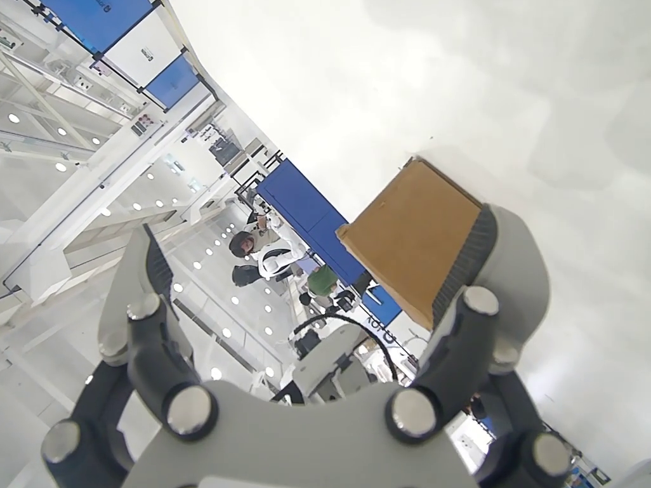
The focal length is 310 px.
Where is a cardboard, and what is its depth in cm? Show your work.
Pixel: (408, 237)
Endpoints: (380, 284), (470, 196)
Size in the image = sqrt((470 - 380)^2 + (284 - 196)^2) = 126 px
Real size ≈ 8.2 cm
Distance = focal length * real size / size in the image = 310 * 8.2 / 126 = 20.2 cm
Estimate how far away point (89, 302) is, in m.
4.53
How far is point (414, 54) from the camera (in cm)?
15.4
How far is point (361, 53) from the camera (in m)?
0.19
